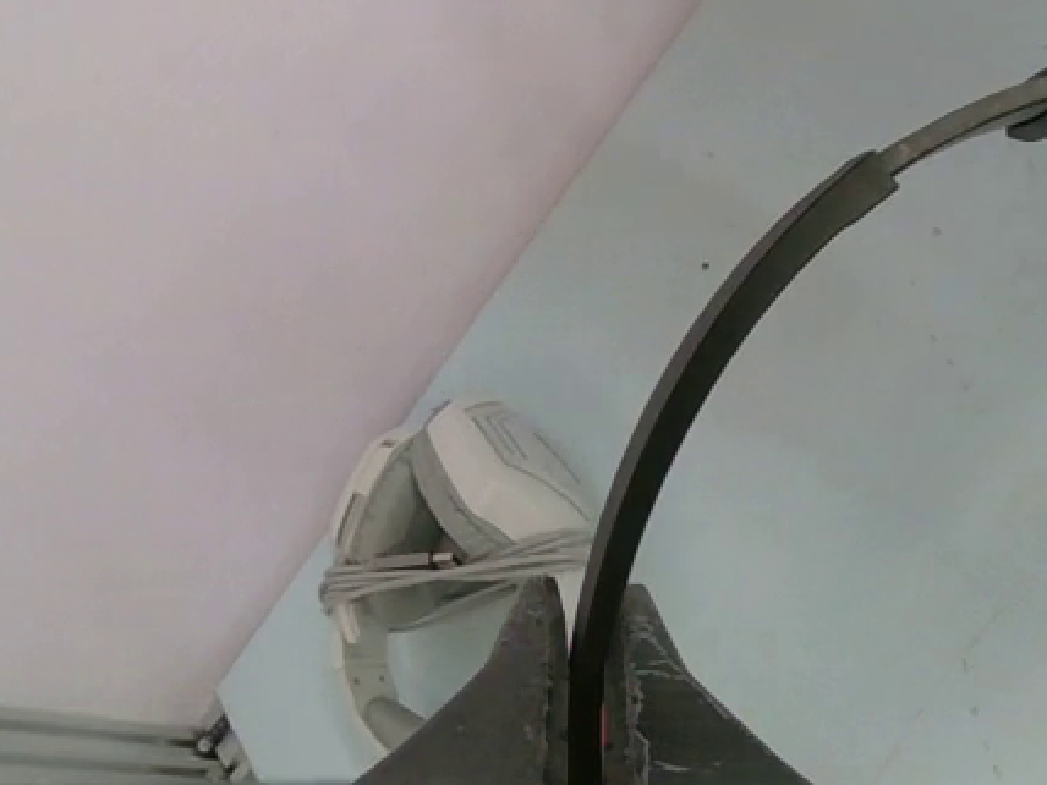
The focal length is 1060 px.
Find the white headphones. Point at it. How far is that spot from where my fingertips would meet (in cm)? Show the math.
Where the fingertips would meet: pixel (592, 599), depth: about 14.9 cm
White headphones: pixel (461, 509), depth: about 53.1 cm
Forward = object depth - fingertip depth = 53.1 - 14.9 = 38.2 cm
Right of the fingertips: about -7.2 cm
Down from the fingertips: about 0.0 cm
Straight-line distance = sqrt(forward^2 + right^2 + down^2) = sqrt(38.2^2 + (-7.2)^2 + 0.0^2) = 38.9 cm
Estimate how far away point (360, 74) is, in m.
0.58
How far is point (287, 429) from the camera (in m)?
0.68
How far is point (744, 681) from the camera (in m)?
0.52
